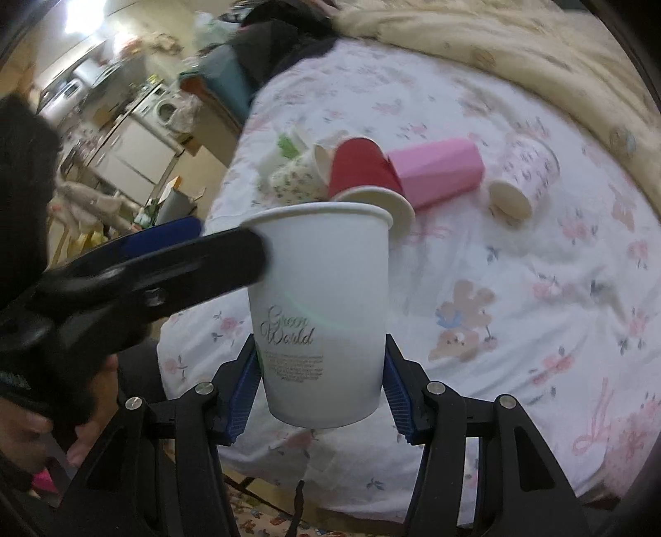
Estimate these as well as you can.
Q: I'm about to grab the white paper cup at column 320, row 300. How wide is it?
A: About 5.2 cm
Q: Please determine how far apart the small pink-print cup at column 517, row 193 and the white paper cup at column 320, row 300 are.
A: About 21.0 cm
Q: which is nearer, the small pink-print cup at column 517, row 193 or the white paper cup at column 320, row 300
A: The white paper cup
